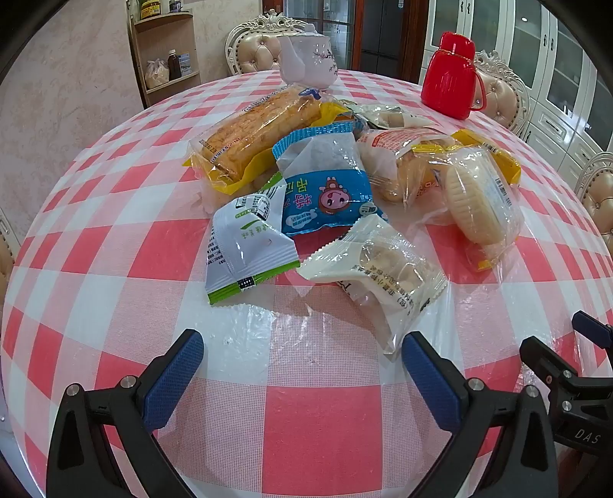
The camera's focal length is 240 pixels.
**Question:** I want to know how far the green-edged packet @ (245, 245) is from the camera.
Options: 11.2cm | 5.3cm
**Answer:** 11.2cm

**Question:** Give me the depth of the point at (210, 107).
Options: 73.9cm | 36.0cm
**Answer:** 36.0cm

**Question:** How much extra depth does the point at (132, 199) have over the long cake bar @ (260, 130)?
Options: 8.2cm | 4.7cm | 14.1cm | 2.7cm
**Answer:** 4.7cm

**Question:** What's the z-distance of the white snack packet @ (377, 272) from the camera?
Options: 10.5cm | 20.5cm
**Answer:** 10.5cm

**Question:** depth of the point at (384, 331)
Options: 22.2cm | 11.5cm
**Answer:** 11.5cm

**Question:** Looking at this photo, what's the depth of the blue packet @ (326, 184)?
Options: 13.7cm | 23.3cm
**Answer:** 13.7cm

